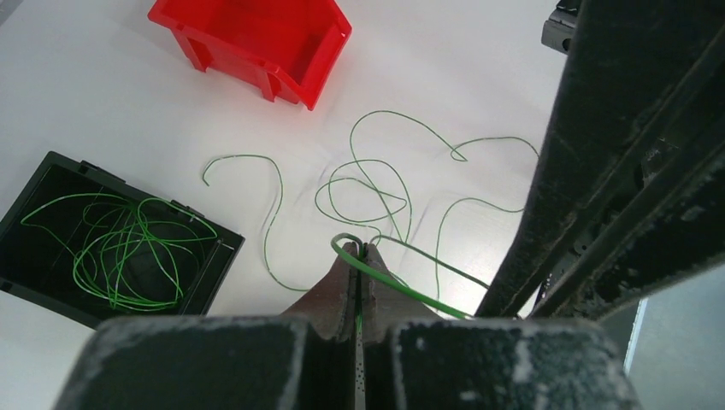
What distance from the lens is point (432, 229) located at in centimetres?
44.1

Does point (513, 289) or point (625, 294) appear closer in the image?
point (625, 294)

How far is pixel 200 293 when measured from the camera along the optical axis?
353 mm

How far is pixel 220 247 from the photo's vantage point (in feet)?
1.19

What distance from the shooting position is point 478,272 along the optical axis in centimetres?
43.8

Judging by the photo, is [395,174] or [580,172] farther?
[395,174]

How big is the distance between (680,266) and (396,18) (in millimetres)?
504

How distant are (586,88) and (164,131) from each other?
455 mm

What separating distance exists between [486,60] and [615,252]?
489 millimetres

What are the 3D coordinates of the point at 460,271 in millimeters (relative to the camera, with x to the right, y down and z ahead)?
(114, 77, 435)

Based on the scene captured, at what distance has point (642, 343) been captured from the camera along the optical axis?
44.4cm

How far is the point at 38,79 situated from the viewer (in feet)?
1.37

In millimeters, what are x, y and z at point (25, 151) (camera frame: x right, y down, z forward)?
(-373, -60, 400)

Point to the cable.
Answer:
[402, 286]

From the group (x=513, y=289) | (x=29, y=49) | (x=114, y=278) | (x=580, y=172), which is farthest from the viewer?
(x=29, y=49)

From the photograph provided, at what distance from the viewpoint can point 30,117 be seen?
1.339 feet

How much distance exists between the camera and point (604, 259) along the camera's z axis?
75mm

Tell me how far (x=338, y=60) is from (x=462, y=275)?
0.31m
